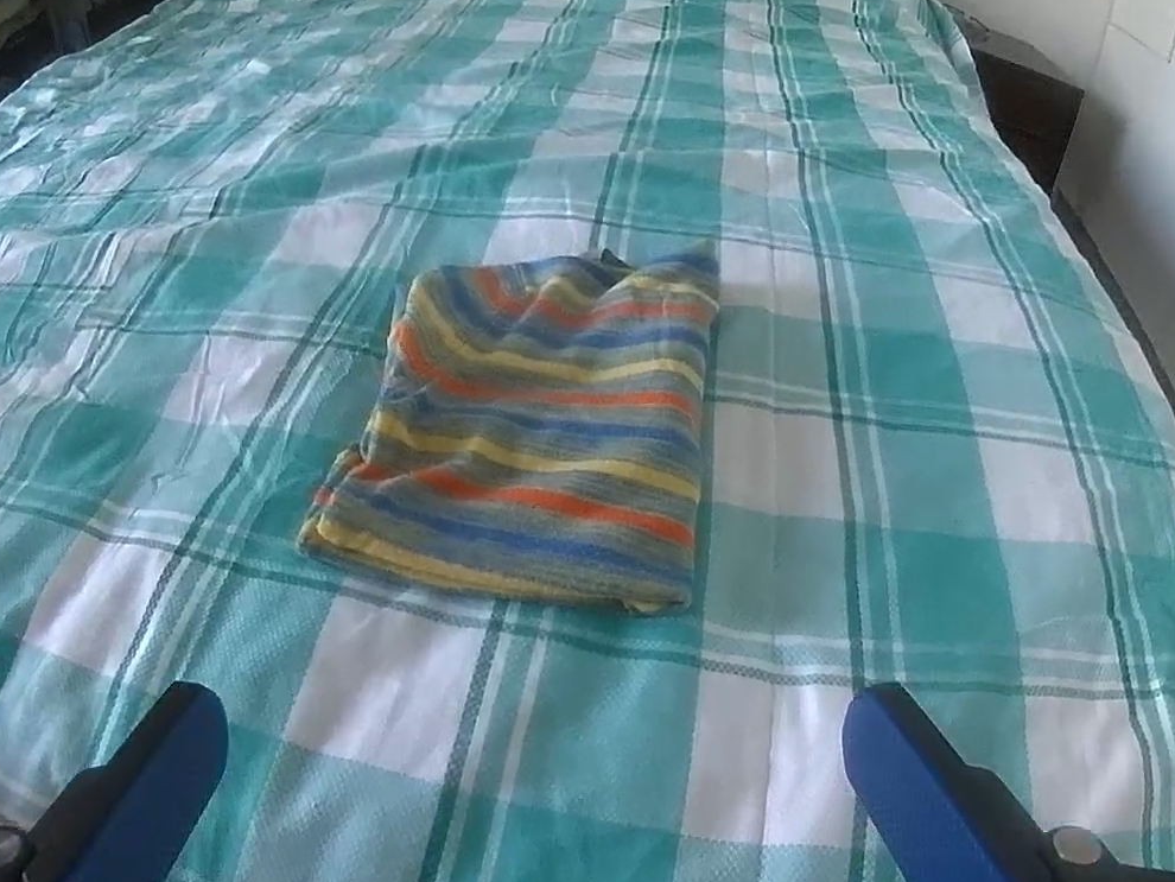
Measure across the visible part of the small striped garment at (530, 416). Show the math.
Real size ≈ 17.0 cm
Edge pixels: (376, 403), (700, 432)
Size in the image = √((700 - 376)² + (432 - 403)²) = 325 px
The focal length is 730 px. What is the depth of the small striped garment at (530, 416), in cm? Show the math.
Distance from the camera = focal length × real size / size in the image = 730 × 17.0 / 325 = 38.2 cm
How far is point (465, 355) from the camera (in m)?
0.422
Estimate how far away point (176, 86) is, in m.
0.881
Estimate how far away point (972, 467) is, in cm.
38.3
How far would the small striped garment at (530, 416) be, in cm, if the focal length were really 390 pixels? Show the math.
Distance from the camera = focal length × real size / size in the image = 390 × 17.0 / 325 = 20.4 cm
